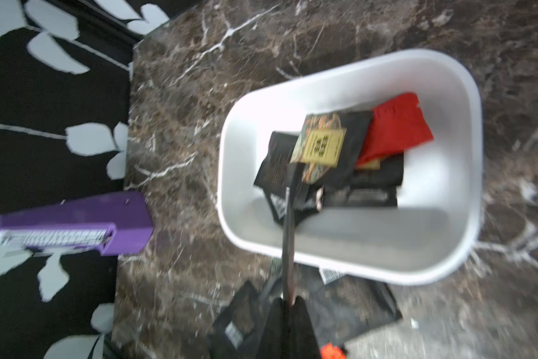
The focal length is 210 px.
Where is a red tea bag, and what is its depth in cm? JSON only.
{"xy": [399, 129], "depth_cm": 19.2}
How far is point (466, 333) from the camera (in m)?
0.184
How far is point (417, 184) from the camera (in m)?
0.206
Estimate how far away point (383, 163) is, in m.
0.206
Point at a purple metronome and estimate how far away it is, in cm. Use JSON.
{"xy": [105, 221], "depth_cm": 39.7}
